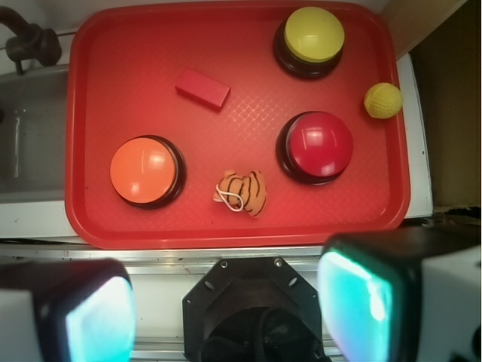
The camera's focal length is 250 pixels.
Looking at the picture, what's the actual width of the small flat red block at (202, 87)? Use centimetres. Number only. 3.1
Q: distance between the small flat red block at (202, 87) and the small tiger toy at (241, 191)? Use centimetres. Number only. 13.2
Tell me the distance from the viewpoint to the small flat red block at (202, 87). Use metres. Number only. 0.290
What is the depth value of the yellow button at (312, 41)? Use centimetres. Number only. 27.1
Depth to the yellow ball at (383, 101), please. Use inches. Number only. 10.8
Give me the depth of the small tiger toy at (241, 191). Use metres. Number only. 0.265
